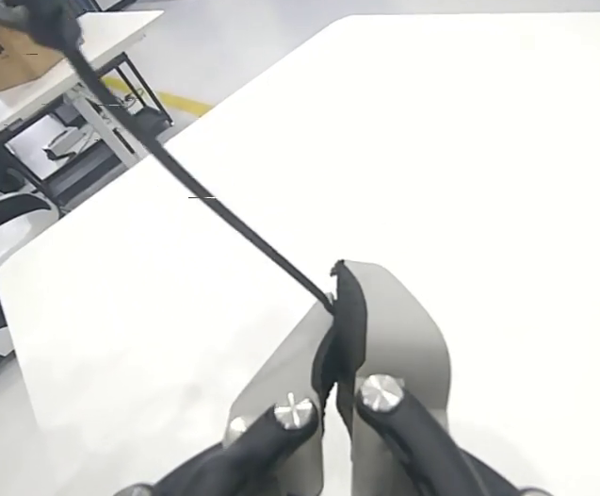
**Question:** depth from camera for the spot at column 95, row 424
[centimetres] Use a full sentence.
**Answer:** The camera is separated from the spot at column 95, row 424 by 28.4 cm.

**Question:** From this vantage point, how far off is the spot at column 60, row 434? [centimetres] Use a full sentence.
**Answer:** The spot at column 60, row 434 lies at roughly 29.0 cm from the camera.

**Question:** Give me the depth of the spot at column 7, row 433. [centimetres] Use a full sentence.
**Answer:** The spot at column 7, row 433 appears at a camera distance of 133.1 cm.

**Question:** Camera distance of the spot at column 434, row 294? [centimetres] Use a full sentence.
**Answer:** In camera coordinates, the spot at column 434, row 294 has a depth of 24.9 cm.

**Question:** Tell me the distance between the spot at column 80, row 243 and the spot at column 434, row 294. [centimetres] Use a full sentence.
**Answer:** A straight line from the spot at column 80, row 243 to the spot at column 434, row 294 would be 38.8 cm long.

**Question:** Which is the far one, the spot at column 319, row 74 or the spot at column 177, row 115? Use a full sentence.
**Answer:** Between the spot at column 319, row 74 and the spot at column 177, row 115, the greater distance from the camera belongs to the spot at column 177, row 115.

